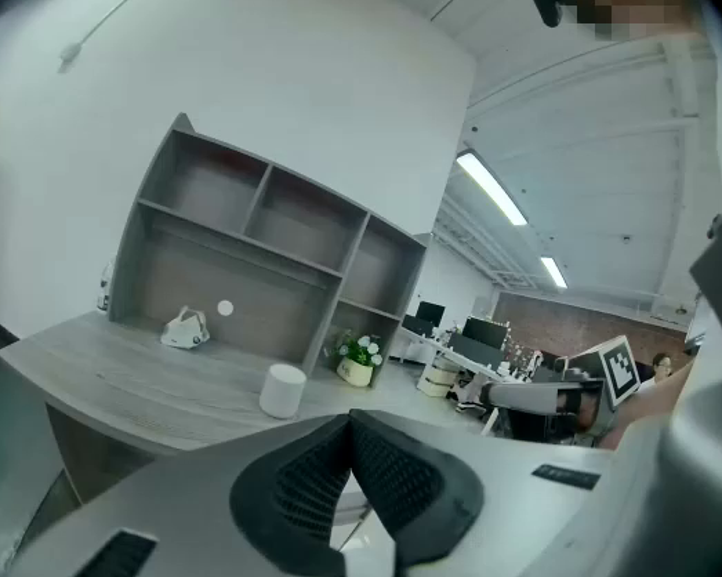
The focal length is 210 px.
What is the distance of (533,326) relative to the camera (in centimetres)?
457.9

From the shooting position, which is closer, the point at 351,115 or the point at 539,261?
the point at 351,115

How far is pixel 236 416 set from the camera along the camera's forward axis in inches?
12.97

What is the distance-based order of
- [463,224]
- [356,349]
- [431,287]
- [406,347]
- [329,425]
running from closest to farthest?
1. [329,425]
2. [356,349]
3. [463,224]
4. [406,347]
5. [431,287]

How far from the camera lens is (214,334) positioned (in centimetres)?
59.8

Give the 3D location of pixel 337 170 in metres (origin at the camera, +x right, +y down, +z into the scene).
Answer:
(-0.085, -0.440, 0.720)

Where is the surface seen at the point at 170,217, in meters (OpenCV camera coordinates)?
(-0.587, -0.233, 0.495)

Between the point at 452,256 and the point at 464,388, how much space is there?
282.5cm

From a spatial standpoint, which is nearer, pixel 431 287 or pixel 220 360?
pixel 220 360

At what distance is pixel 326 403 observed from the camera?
0.517 metres

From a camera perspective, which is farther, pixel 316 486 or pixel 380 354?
pixel 380 354

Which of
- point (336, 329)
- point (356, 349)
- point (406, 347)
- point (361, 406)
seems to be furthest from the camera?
point (406, 347)

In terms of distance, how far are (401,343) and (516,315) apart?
3.771m

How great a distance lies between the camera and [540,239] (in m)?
2.816

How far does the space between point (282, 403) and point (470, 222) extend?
12.807 feet

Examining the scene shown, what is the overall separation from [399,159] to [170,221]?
0.884m

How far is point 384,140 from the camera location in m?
0.778

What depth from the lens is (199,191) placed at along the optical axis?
0.531m

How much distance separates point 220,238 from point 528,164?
2.798 metres

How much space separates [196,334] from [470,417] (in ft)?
11.011

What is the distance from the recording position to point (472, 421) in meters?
2.377

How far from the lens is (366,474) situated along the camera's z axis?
74mm

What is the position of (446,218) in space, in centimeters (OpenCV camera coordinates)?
(154.2, -127.3, 355.0)
